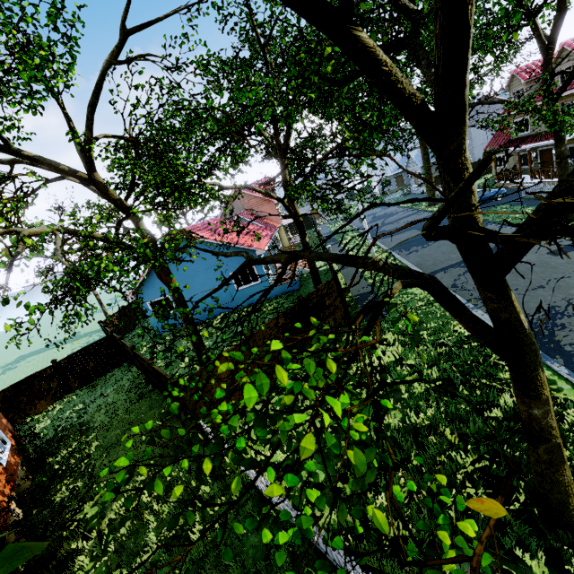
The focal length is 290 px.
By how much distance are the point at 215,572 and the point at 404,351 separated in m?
8.12

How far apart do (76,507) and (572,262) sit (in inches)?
804

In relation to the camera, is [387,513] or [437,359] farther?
[437,359]

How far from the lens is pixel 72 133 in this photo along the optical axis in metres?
8.92

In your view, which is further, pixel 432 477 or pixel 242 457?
pixel 432 477

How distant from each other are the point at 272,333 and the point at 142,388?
8748mm

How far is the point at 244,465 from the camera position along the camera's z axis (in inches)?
83.8

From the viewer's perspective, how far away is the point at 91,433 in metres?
12.9

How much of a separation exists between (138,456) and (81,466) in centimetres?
291

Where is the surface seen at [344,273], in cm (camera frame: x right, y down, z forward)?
(430, -103, 2133)

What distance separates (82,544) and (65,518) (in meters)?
1.48

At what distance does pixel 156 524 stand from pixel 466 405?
8633 millimetres

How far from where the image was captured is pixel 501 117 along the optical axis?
12.9 meters

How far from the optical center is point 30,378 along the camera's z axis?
16.6 m

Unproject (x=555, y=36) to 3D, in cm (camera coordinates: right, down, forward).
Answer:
(1231, -1149, 1316)

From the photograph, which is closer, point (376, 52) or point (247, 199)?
point (376, 52)

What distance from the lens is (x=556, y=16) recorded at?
12.8m

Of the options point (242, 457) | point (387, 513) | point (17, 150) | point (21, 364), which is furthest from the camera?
point (21, 364)

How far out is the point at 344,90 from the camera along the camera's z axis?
5145mm

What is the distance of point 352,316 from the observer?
14.6 meters

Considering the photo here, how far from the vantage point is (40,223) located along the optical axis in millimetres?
8438

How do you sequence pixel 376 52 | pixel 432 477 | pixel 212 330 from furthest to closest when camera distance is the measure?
pixel 212 330 > pixel 376 52 > pixel 432 477

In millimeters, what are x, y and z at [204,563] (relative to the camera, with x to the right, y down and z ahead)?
(-1774, 5980, 6203)
